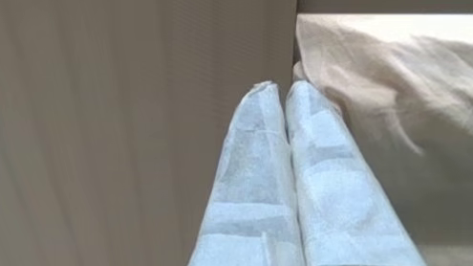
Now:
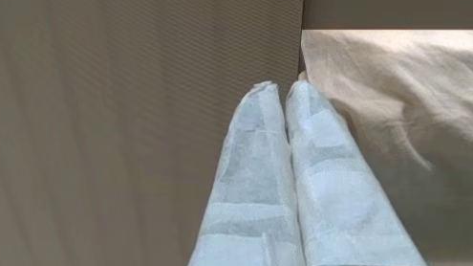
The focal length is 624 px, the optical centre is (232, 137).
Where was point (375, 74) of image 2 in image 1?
[368, 63]
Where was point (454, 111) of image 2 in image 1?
[445, 99]
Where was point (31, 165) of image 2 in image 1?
[36, 147]
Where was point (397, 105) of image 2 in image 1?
[390, 93]
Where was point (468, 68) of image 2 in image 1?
[459, 57]
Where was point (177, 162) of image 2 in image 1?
[177, 144]
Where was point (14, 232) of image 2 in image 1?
[19, 215]
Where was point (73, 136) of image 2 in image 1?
[77, 118]
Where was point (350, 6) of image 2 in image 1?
out of view
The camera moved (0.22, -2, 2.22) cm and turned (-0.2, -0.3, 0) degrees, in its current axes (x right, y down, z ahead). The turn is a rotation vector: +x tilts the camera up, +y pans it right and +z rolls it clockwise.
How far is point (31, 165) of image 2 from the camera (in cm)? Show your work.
In image 1: (36, 147)
Lens distortion: small
Corrected for the turn = (36, 147) rotated by (0.2, 0.3, 0) degrees = (40, 145)
Shift in y = 145 - 165 = -20 px
Pixels from centre = 145 - 137 = 8 px
Depth = (focal length · move down - pixels from centre · move ahead) / shift = (624 · (-2) - 8 · 2.22) / (-20) = (-1248 - 17.76) / (-20) = -1265.76 / (-20) = 63.3 cm
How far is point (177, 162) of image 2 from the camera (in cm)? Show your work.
In image 1: (177, 144)
Lens distortion: small
Corrected for the turn = (177, 144) rotated by (0.2, 0.3, 0) degrees = (180, 142)
Shift in y = 142 - 162 = -20 px
Pixels from centre = 142 - 137 = 5 px
Depth = (focal length · move down - pixels from centre · move ahead) / shift = (624 · (-2) - 5 · 2.22) / (-20) = (-1248 - 11.1) / (-20) = -1259.1 / (-20) = 63.0 cm
